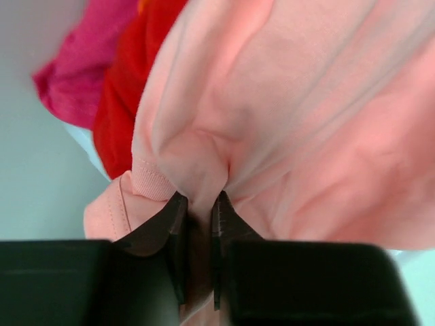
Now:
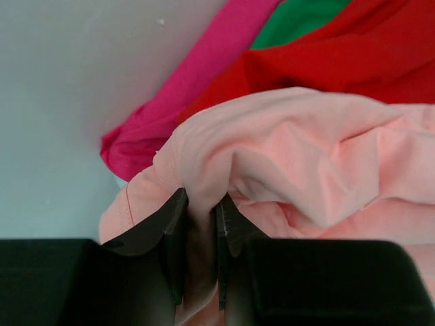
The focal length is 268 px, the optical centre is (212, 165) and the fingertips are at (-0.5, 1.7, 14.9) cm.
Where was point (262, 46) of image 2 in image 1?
out of view
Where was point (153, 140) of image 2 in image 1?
[95, 70]
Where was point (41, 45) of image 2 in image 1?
out of view
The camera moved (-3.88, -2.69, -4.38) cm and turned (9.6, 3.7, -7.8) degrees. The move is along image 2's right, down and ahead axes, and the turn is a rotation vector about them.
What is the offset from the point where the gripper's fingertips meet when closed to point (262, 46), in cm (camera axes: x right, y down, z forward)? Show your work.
In image 1: out of view, so can't triangulate
Estimated depth ~ 23.1 cm
Right of the camera ~ 4.4 cm
Down from the camera ~ -10.4 cm
From the fingertips = (right, down, depth) - fingertips = (4.4, -10.4, 23.1) - (-0.5, 1.7, 14.9) = (4.9, -12.1, 8.2) cm
Would the fingertips close on that exact spot? no
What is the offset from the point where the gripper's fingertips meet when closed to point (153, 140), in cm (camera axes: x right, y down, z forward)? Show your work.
In image 1: (95, 70)
Lens distortion: small
With the camera's turn undone = (95, 70) rotated by (-9.6, -3.7, 7.8) degrees = (91, 101)
Parallax in x = 91 - 153 = -62 px
Pixels from centre = 91 - 212 = -121 px
Depth = (focal length * move right - pixels from centre * move ahead) / parallax = (268 * (-3.88) - (-121) * (-4.38)) / (-62) = (-1039.84 - 529.98) / (-62) = -1569.82 / (-62) = 25.3 cm
Right of the camera = (x - centre x) * depth / focal length = (153 - 212) * 25.3 / 268 = -5.6 cm
Down from the camera = (y - centre y) * depth / focal length = (140 - 165) * 25.3 / 268 = -2.4 cm
From the fingertips = (right, down, depth) - fingertips = (-5.6, -2.4, 25.3) - (-0.5, 1.7, 14.9) = (-5.1, -4.1, 10.4) cm
Would the fingertips close on that exact spot? no
